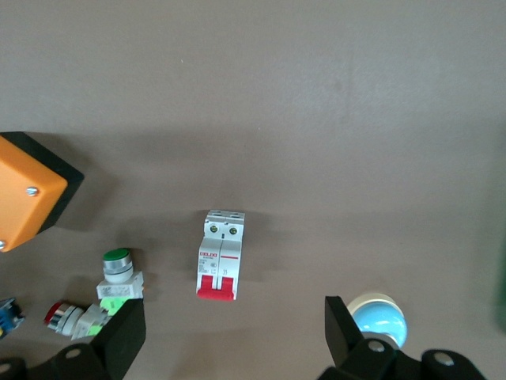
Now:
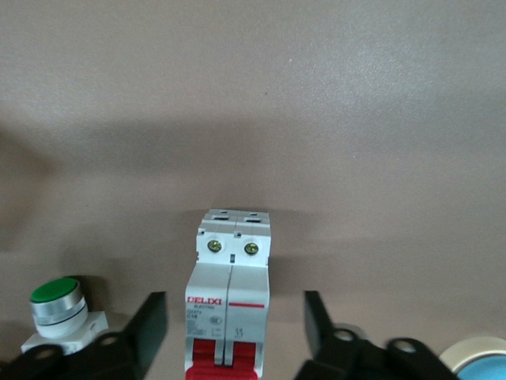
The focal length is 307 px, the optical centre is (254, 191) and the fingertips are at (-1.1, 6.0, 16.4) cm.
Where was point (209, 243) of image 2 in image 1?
[210, 227]
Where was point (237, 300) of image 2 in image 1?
[224, 254]
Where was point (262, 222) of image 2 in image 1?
[240, 217]
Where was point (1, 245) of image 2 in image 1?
[82, 227]
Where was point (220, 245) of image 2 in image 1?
[217, 228]
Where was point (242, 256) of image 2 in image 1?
[228, 235]
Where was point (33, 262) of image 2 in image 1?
[100, 238]
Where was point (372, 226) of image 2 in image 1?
[305, 223]
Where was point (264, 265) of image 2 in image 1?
[239, 240]
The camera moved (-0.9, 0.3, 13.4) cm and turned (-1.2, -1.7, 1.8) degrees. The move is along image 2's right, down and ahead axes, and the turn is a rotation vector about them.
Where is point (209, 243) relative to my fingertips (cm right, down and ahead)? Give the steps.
In image 1: (210, 227)
Lens distortion: small
Corrected for the turn = (210, 227) rotated by (1.2, 1.7, -1.8) degrees = (220, 222)
Disparity in y = 222 - 243 = -21 px
Pixels from centre = 222 - 191 = 31 px
Depth = (focal length * move down - pixels from centre * move ahead) / disparity = (307 * 0.3 - 31 * 13.4) / (-21) = (92.1 - 415.4) / (-21) = -323.3 / (-21) = 15.4 cm
Right of the camera = (x - centre x) * depth / focal length = (209 - 254) * 15.4 / 307 = -2.3 cm
Down from the camera = (y - centre y) * depth / focal length = (243 - 191) * 15.4 / 307 = 2.6 cm
From the fingertips = (right, down, depth) - fingertips = (-2.3, 2.6, 15.4) - (-1.1, 6.0, 16.4) = (-1.2, -3.4, -1.0) cm
Between the fingers? no
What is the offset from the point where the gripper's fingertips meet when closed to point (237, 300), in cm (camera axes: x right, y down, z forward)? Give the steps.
In image 1: (224, 254)
Lens distortion: small
Corrected for the turn = (224, 254) rotated by (1.2, 1.7, -1.8) degrees = (235, 248)
Disparity in y = 248 - 300 = -52 px
Pixels from centre = 248 - 191 = 57 px
Depth = (focal length * move down - pixels from centre * move ahead) / disparity = (307 * 0.3 - 57 * 13.4) / (-52) = (92.1 - 763.8) / (-52) = -671.7 / (-52) = 12.9 cm
Right of the camera = (x - centre x) * depth / focal length = (237 - 254) * 12.9 / 307 = -0.7 cm
Down from the camera = (y - centre y) * depth / focal length = (300 - 191) * 12.9 / 307 = 4.6 cm
From the fingertips = (right, down, depth) - fingertips = (-0.7, 4.6, 12.9) - (-1.1, 6.0, 16.4) = (0.4, -1.4, -3.5) cm
Between the fingers? maybe
